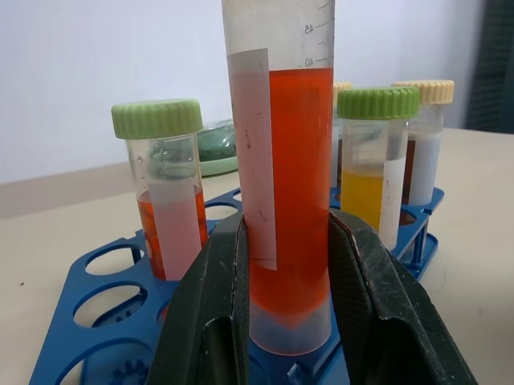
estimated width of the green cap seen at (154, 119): 1.3 centimetres
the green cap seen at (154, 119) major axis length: 3.3 centimetres
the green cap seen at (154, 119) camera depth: 11.5 centimetres
